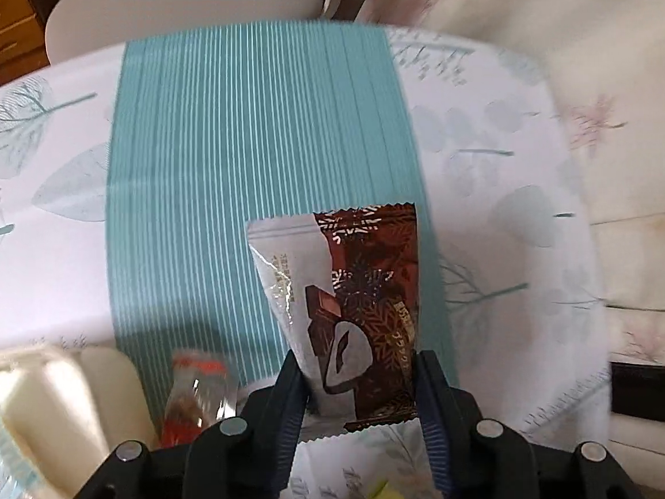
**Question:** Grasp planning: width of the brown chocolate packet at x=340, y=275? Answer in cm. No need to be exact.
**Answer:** 4 cm.

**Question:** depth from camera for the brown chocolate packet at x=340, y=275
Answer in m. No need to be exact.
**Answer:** 0.10 m.

